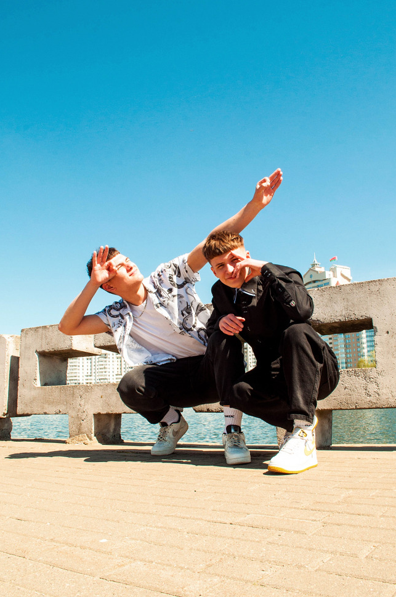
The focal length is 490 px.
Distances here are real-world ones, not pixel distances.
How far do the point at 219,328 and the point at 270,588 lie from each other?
1905mm

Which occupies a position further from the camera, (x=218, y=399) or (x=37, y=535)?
(x=218, y=399)

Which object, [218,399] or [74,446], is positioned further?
[74,446]

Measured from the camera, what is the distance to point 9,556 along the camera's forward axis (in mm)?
1452

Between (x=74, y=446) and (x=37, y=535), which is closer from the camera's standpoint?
(x=37, y=535)

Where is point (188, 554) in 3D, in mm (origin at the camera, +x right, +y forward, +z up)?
(-27, 1393, -734)

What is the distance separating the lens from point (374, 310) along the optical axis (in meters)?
3.52

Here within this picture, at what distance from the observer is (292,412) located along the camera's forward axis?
2.56m

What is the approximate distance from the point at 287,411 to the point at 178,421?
3.34 ft

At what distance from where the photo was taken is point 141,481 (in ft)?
8.12

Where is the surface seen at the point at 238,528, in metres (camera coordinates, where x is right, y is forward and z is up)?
(0.13, 1.60, -0.76)

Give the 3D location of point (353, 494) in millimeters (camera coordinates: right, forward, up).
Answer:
(626, 1950, -790)

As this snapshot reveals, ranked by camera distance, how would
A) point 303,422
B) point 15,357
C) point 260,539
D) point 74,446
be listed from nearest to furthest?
point 260,539, point 303,422, point 74,446, point 15,357

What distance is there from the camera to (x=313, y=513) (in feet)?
5.61

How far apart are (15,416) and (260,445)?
288 centimetres

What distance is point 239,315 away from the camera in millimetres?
3028

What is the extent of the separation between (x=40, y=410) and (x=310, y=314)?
11.1ft

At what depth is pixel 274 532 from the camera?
5.08 feet

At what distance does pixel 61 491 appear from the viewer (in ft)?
7.63

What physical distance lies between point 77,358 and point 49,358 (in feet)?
1.49

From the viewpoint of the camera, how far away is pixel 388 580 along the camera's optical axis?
1140 mm

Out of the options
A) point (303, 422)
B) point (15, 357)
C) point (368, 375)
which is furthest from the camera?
point (15, 357)

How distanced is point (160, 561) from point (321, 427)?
2459 millimetres
